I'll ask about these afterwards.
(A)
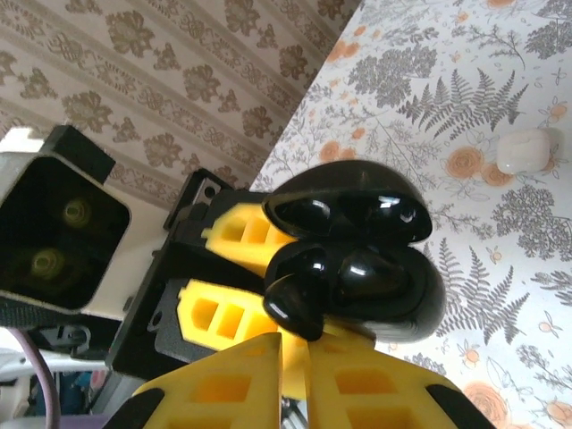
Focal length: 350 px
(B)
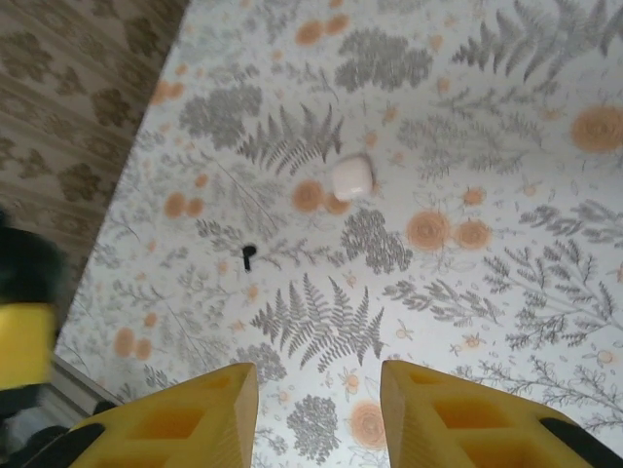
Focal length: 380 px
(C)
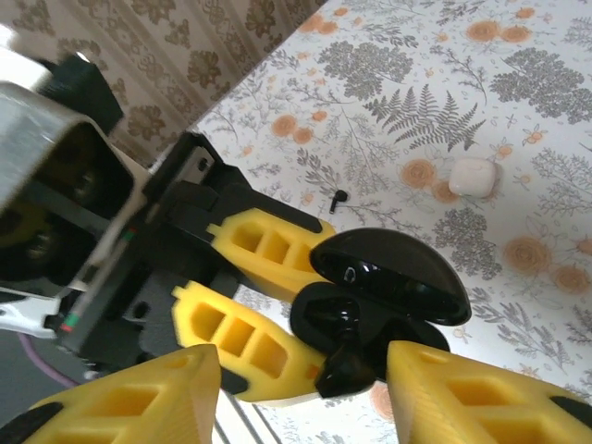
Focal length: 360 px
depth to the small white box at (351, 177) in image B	41.0cm
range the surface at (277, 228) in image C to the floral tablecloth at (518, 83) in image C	45.5cm
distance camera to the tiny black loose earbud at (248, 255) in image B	46.3cm
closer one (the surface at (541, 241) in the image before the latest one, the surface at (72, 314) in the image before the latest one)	The surface at (541, 241) in the image before the latest one
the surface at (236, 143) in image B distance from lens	52.6cm
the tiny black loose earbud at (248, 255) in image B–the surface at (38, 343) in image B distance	31.0cm
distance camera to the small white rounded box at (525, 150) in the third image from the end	34.2cm
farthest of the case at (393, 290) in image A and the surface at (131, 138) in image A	The surface at (131, 138) in image A
